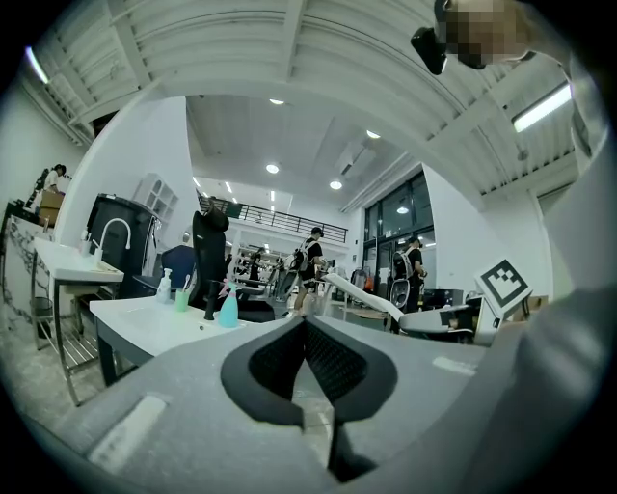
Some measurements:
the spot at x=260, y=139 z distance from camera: 458.0 cm
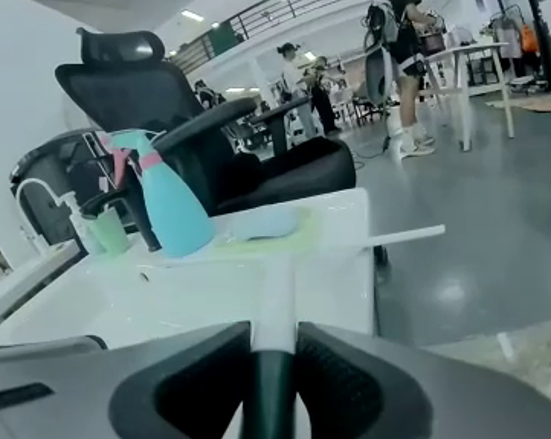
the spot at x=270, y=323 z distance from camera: 10.4 cm
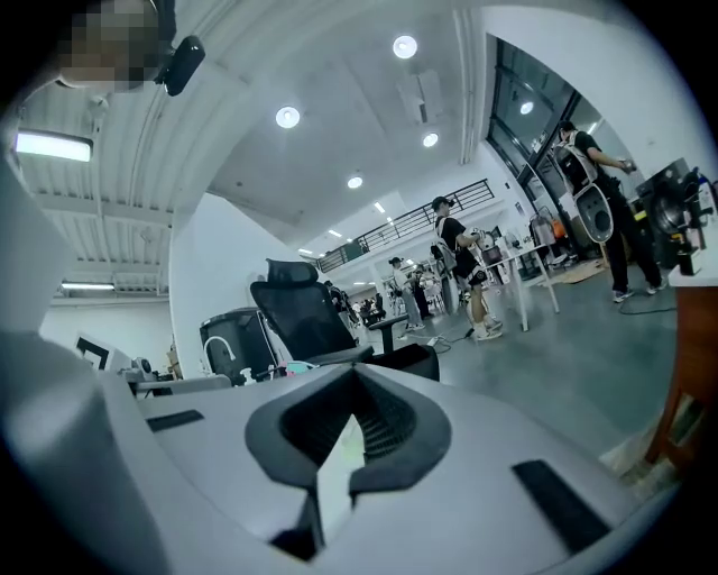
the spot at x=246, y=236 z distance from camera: 294.9 cm
